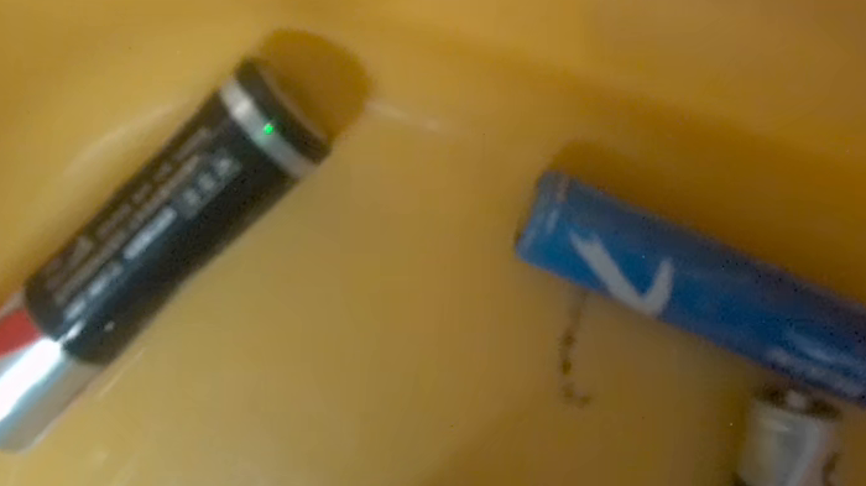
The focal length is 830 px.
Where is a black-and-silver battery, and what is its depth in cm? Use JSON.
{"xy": [249, 146], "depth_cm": 8.8}
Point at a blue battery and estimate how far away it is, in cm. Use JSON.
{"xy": [587, 239], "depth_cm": 9.1}
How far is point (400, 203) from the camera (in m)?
0.10
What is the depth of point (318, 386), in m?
0.10
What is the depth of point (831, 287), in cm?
9.9
